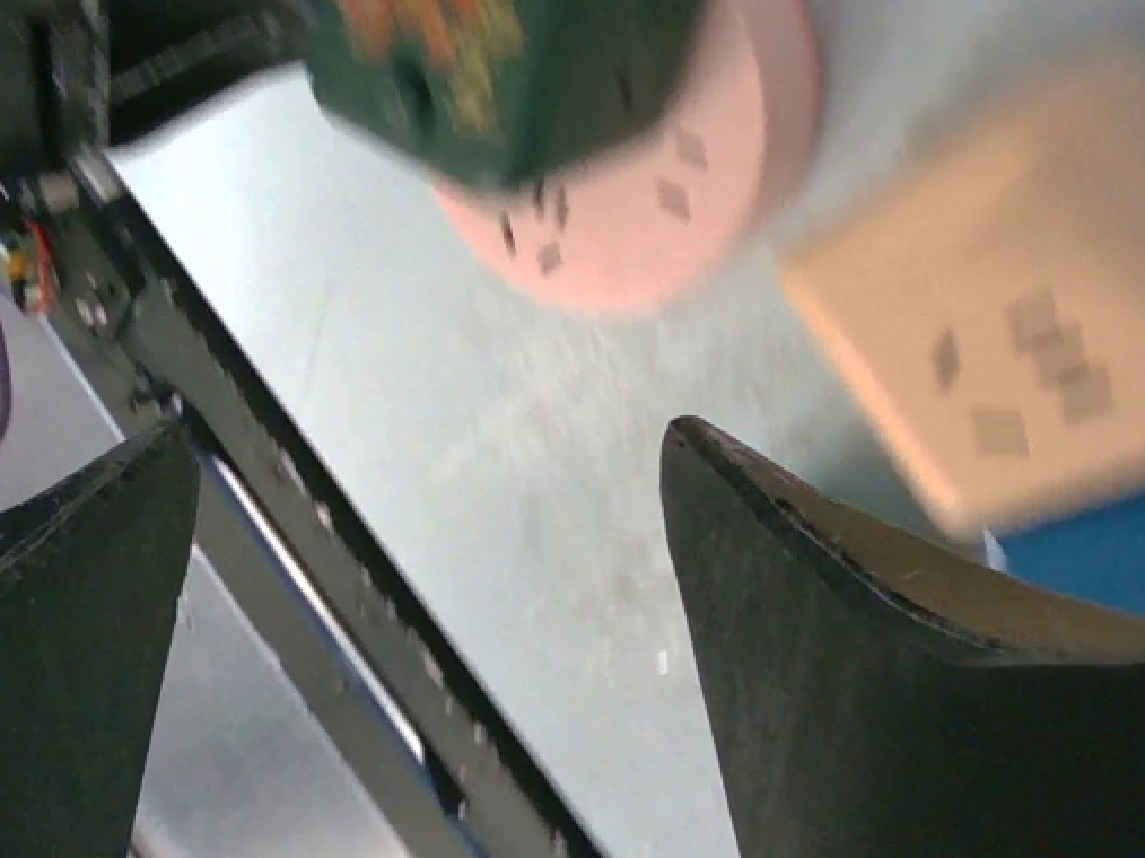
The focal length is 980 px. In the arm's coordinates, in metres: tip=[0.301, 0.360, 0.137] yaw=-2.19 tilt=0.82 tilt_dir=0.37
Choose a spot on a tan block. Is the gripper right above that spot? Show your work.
Tan block: pixel (1064, 299)
Going straight down, the gripper lands at: (737, 240)
Offset right in the picture ≈ 0.069 m
Offset up in the picture ≈ 0.021 m, ignoring height (the point only appears below the landing spot because of the viewpoint)
Picture right, in the arm's axes = (cos(yaw), sin(yaw)) = (cos(-2.19), sin(-2.19)) = (-0.580, -0.814)
Picture up, in the arm's axes = (-sin(yaw), cos(yaw)) = (0.814, -0.580)
Move = offset right * picture right + offset up * picture up = 0.069 * (-0.580, -0.814) + 0.021 * (0.814, -0.580) = (-0.023, -0.068) m
Target = tip + move = (0.301, 0.360) + (-0.023, -0.068) = (0.278, 0.292) m
Length of the move = sqrt((-0.023)^2 + (-0.068)^2) = 0.072 m
Lined up (within 0.02 m)? 0.072 >= 0.02, so no
